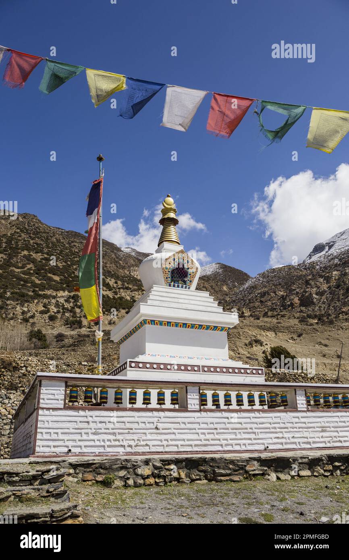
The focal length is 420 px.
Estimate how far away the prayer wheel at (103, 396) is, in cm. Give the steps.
Endpoints: (103, 387), (103, 405)
Actual span ≈ 36.7 cm
Span in the image = 405 − 387 = 18 px
Depth = focal length × actual span ÷ span in the image = 420 × 36.7 ÷ 18 = 856.3 cm
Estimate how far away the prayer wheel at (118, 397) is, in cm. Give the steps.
Endpoints: (118, 388), (117, 406)
Actual span ≈ 36.2 cm
Span in the image = √((118 − 117)² + (406 − 388)²) = 18 px
Depth = focal length × actual span ÷ span in the image = 420 × 36.2 ÷ 18 = 844.7 cm
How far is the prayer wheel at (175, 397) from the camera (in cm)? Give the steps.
Endpoints: (175, 389), (175, 406)
Actual span ≈ 36.5 cm
Span in the image = 406 − 389 = 17 px
Depth = focal length × actual span ÷ span in the image = 420 × 36.5 ÷ 17 = 901.8 cm
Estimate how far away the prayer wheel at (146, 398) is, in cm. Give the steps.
Endpoints: (146, 389), (146, 406)
Actual span ≈ 36.2 cm
Span in the image = 406 − 389 = 17 px
Depth = focal length × actual span ÷ span in the image = 420 × 36.2 ÷ 17 = 894.4 cm
